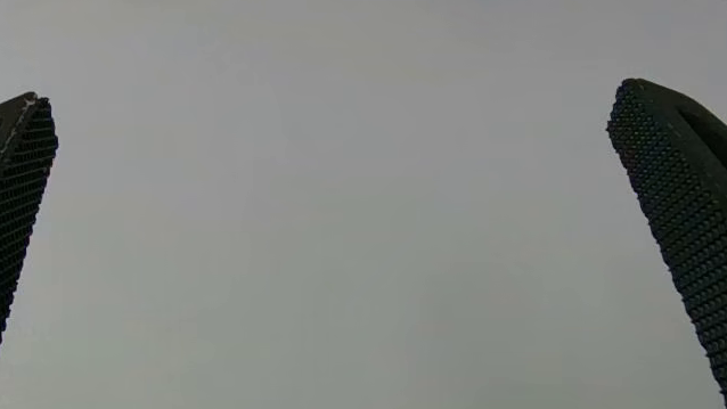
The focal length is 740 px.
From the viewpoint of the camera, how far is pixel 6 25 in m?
0.39

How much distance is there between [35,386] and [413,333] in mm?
128

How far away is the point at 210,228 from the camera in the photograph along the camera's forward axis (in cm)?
29.2

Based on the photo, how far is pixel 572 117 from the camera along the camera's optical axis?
0.35 m

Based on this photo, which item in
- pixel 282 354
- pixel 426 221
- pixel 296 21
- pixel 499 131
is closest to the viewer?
pixel 282 354

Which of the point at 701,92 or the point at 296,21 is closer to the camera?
the point at 701,92

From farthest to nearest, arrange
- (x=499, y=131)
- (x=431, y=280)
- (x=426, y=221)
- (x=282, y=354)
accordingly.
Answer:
1. (x=499, y=131)
2. (x=426, y=221)
3. (x=431, y=280)
4. (x=282, y=354)

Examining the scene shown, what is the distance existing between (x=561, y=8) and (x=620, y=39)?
40 mm

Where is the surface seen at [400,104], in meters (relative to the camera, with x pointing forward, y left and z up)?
(0.354, -0.017, 0.048)

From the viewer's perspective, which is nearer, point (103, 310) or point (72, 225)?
point (103, 310)

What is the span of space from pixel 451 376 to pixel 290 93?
0.17 m

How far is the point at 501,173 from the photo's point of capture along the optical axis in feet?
1.06

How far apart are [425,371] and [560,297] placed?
0.195ft

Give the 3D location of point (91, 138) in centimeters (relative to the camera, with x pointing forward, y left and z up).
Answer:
(32.8, 12.5, 3.0)

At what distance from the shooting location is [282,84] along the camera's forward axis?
363mm

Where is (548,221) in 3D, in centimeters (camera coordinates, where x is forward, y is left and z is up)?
(30.4, -7.2, -0.6)

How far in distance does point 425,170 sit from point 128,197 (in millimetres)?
126

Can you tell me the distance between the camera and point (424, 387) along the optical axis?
248 mm

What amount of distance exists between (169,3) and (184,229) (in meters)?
0.18

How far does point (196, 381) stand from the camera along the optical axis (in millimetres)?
244

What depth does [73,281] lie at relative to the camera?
27.0 cm

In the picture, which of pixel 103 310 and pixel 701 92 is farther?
pixel 701 92

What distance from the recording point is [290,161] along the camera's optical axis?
0.32 metres
